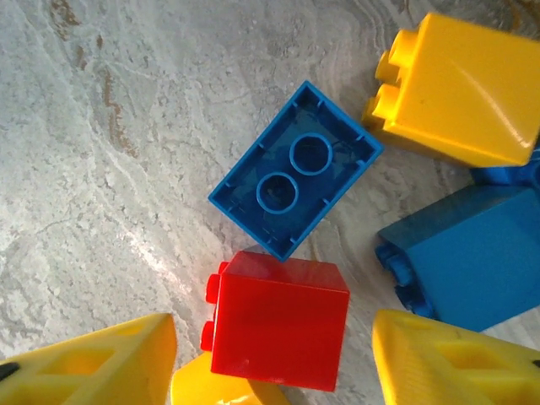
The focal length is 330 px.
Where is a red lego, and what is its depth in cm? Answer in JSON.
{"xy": [276, 329], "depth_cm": 9.7}
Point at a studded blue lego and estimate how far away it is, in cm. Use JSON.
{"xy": [312, 152], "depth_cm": 10.3}
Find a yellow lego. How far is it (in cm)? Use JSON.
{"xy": [456, 99], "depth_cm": 8.8}
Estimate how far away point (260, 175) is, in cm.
10.7
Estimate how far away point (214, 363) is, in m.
0.10
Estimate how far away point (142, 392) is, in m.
0.07
